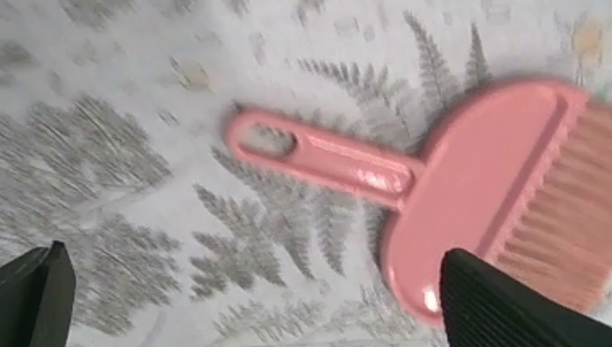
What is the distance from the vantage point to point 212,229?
0.282 metres

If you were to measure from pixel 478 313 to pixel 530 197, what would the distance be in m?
0.195

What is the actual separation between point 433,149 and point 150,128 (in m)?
0.114

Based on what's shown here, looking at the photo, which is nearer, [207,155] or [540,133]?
[207,155]

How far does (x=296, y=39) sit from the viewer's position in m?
0.256

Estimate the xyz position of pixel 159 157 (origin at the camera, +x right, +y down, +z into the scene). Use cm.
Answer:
(-5.7, -0.6, 26.4)

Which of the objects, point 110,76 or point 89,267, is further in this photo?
point 89,267

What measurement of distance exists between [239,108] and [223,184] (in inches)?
1.27

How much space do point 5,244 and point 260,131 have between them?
0.358 feet

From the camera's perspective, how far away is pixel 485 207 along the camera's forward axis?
12.06 inches

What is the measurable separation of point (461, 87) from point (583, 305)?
13.7 centimetres

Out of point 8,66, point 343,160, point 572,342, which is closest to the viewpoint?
point 572,342

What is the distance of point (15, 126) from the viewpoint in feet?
0.806

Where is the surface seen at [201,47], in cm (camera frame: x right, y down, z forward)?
(-3.8, -4.6, 24.9)

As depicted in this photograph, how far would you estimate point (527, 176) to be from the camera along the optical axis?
11.86 inches

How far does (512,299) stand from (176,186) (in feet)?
0.594

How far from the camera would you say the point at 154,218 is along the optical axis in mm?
274

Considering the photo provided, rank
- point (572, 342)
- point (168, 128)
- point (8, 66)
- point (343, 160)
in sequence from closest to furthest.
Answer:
point (572, 342)
point (8, 66)
point (168, 128)
point (343, 160)

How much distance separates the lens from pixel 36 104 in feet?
0.801

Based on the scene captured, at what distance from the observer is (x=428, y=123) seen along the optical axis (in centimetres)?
28.5

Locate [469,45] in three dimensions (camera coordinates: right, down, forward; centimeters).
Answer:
(6.3, -5.0, 27.3)

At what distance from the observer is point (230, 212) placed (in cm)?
28.1

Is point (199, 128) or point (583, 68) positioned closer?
point (199, 128)
